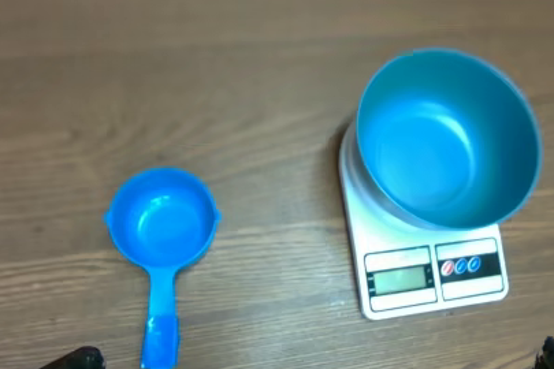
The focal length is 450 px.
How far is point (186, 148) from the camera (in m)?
0.441
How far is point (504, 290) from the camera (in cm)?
44.6
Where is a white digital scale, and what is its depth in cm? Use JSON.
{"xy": [430, 269], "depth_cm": 43.4}
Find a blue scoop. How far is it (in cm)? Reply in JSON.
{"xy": [163, 215], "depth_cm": 41.4}
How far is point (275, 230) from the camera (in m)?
0.435
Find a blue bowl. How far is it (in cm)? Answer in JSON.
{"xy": [449, 140], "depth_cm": 45.4}
